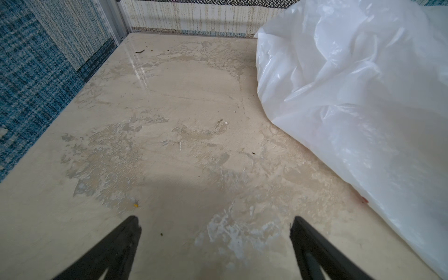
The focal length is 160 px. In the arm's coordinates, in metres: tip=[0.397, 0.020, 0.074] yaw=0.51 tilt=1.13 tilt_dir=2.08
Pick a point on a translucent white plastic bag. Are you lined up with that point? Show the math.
Translucent white plastic bag: at (351, 84)
Where the gripper would land if lowered straight down: (217, 237)
Gap right in the image ≈ 0.126 m
Gap up in the image ≈ 0.104 m
Image right, in the arm's axes = (cos(yaw), sin(yaw)) = (cos(0.51), sin(0.51)) = (0.873, 0.488)
Image up, in the arm's axes = (-sin(yaw), cos(yaw)) = (-0.488, 0.873)
Move = gap right · image right + gap up · image up = 0.126 · (0.873, 0.488) + 0.104 · (-0.488, 0.873) = (0.059, 0.152) m
New position = tip + move = (0.397, 0.020) + (0.059, 0.152) = (0.456, 0.172) m
Distance to move = √(0.059² + 0.152²) = 0.163 m
Lined up (within 0.02 m)? 0.163 ≥ 0.02, so no
